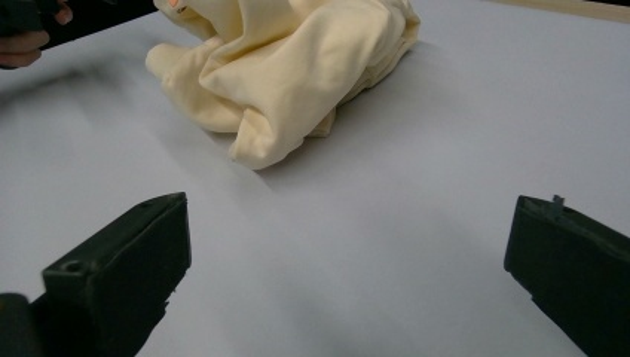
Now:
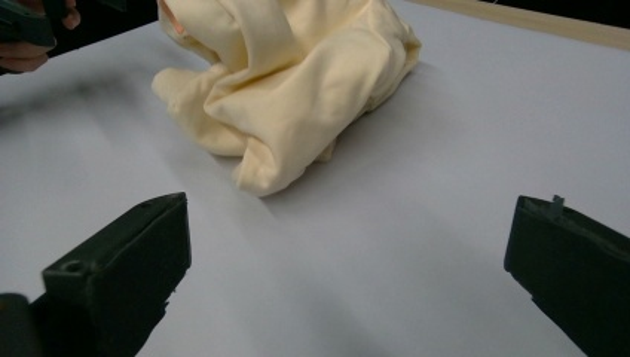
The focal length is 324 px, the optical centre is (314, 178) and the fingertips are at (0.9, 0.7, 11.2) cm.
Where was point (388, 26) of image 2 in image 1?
out of view
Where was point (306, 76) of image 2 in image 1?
[303, 42]
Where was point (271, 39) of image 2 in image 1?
[266, 4]
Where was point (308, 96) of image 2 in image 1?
[305, 62]
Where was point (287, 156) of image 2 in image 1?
[285, 123]
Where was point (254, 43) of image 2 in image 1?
[249, 7]
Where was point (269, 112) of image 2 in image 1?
[266, 78]
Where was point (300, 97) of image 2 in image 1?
[297, 63]
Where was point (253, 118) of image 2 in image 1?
[249, 86]
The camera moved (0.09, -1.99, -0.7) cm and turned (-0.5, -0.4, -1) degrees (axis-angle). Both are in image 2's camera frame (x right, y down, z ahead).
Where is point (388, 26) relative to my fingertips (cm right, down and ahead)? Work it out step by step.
In image 1: out of view, so can't triangulate
Depth ≈ 22.6 cm
Right of the camera = (x - centre x) * depth / focal length = (388 - 314) * 22.6 / 324 = 5.2 cm
Down from the camera = (y - centre y) * depth / focal length = (26 - 178) * 22.6 / 324 = -10.6 cm
Offset = (right, down, depth) - fingertips = (5.2, -10.6, 22.6) - (0.9, 0.7, 11.2) = (4.3, -11.3, 11.4) cm
Between the fingers? no
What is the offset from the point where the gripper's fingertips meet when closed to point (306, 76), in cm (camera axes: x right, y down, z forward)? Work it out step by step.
In image 1: (303, 42)
Lens distortion: small
Without the rotation = (303, 42) rotated by (0.5, 0.4, 1) degrees = (308, 39)
Disparity in y = 39 - 76 = -37 px
Pixels from centre = 39 - 178 = -139 px
Depth = (focal length * move down - pixels from centre * move ahead) / disparity = (324 * (-1.99) - (-139) * (-0.7)) / (-37) = (-644.76 - 97.3) / (-37) = -742.06 / (-37) = 20.1 cm
Right of the camera = (x - centre x) * depth / focal length = (306 - 314) * 20.1 / 324 = -0.5 cm
Down from the camera = (y - centre y) * depth / focal length = (76 - 178) * 20.1 / 324 = -6.3 cm
Offset = (right, down, depth) - fingertips = (-0.5, -6.3, 20.1) - (0.9, 0.7, 11.2) = (-1.4, -7.0, 8.9) cm
Between the fingers? no
